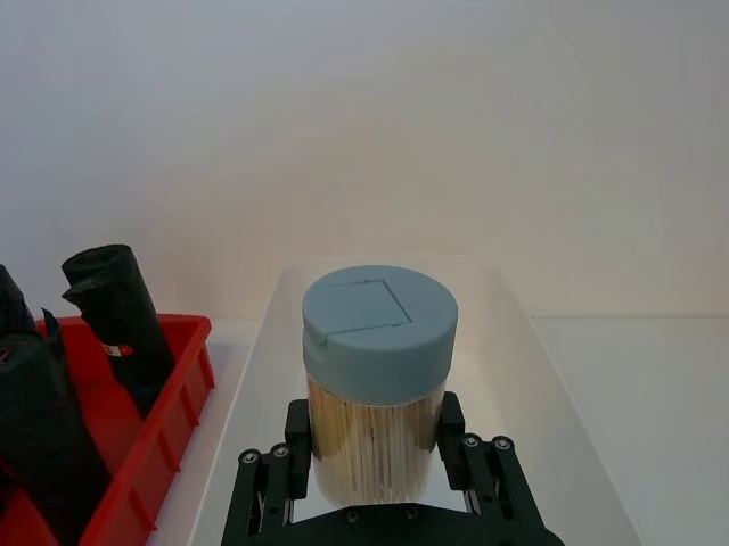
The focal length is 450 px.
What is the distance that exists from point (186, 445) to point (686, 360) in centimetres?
48.4

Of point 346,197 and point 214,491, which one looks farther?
point 346,197

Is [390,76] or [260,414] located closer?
[260,414]

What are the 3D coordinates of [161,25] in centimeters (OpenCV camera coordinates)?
(-17.3, -21.3, 38.1)

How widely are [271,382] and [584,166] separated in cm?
34.8

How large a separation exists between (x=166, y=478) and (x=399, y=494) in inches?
10.70

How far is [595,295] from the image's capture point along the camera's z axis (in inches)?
19.75

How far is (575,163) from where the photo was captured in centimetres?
42.5

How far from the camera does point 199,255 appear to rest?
49.9 centimetres

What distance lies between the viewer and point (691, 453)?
14.05 inches

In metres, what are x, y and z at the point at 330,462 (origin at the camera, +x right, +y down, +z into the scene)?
(-0.010, 0.060, 0.142)

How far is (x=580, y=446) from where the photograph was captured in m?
0.240

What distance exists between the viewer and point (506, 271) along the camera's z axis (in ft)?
1.610

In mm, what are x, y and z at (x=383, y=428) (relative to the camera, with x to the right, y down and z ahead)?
(6, 45, 129)

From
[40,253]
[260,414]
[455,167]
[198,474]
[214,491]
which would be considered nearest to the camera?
[214,491]

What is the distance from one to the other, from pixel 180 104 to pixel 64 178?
0.155m

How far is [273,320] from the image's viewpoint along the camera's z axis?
14.20 inches

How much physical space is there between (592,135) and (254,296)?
15.34 inches

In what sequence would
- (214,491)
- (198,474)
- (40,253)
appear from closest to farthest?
1. (214,491)
2. (198,474)
3. (40,253)

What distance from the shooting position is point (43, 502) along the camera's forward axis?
266 millimetres

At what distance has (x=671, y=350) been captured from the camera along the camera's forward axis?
1.508ft

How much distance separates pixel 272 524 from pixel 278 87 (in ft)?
1.229

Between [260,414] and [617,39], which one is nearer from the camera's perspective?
[260,414]
